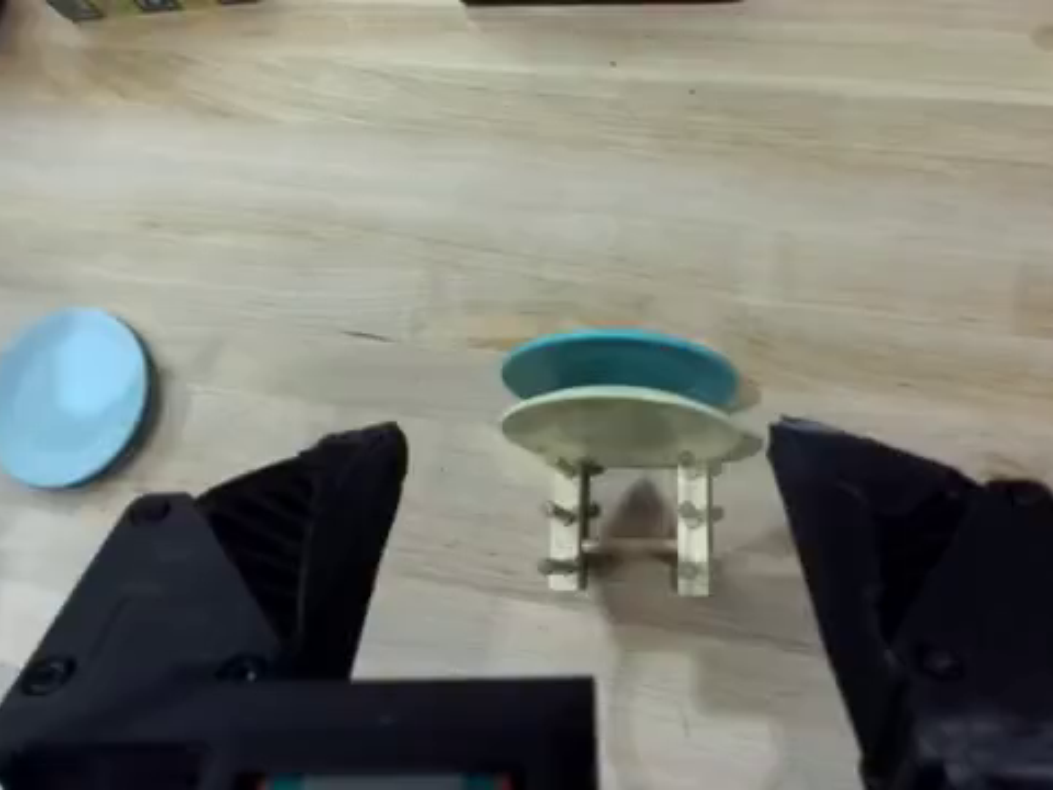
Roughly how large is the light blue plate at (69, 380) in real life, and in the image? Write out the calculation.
Real size ≈ 11.6 cm
Edges: (2, 464), (132, 333)
Apparent size = sqrt((132 - 2)^2 + (464 - 333)^2) = 185 px
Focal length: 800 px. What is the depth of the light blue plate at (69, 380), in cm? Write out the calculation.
Depth = focal length * real size / apparent size = 800 * 11.6 / 185 = 50.2 cm
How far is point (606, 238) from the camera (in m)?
0.475
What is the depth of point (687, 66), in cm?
49.1
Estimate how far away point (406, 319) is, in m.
0.485
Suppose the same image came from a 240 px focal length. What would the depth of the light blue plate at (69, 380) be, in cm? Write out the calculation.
Depth = focal length * real size / apparent size = 240 * 11.6 / 185 = 15.0 cm
